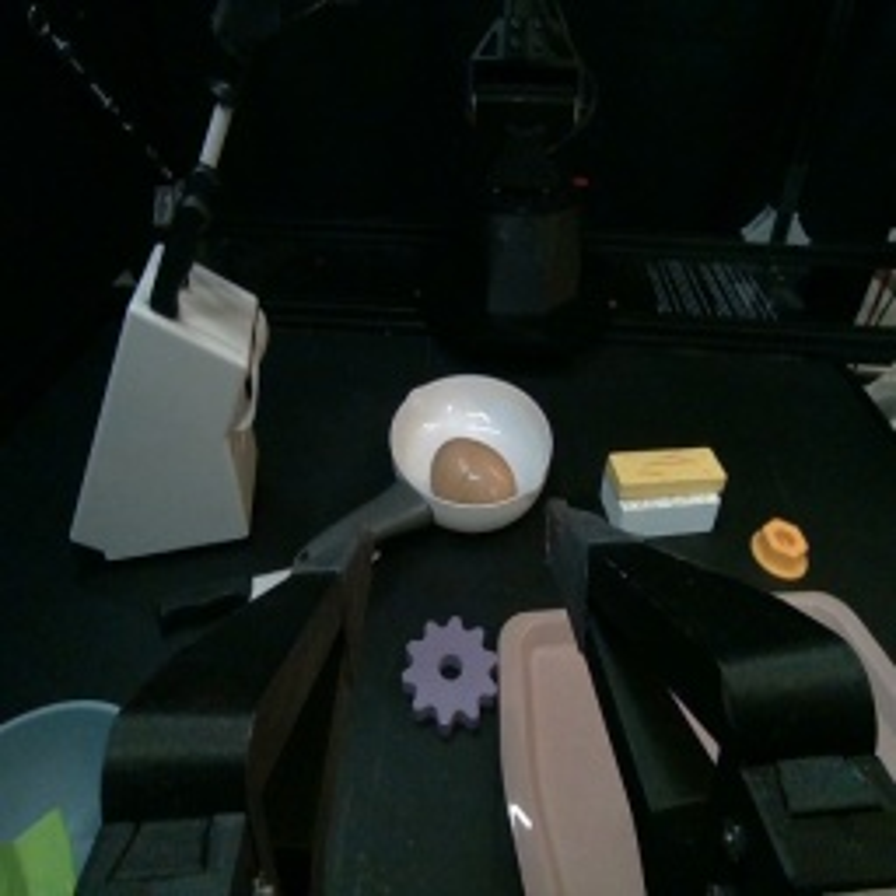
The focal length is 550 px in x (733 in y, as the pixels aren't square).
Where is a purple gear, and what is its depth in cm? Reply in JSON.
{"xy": [449, 680], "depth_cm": 28.7}
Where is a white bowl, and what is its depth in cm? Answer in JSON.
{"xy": [498, 414], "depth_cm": 41.8}
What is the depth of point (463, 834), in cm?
24.9
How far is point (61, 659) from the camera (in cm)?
30.2
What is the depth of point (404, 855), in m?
0.24
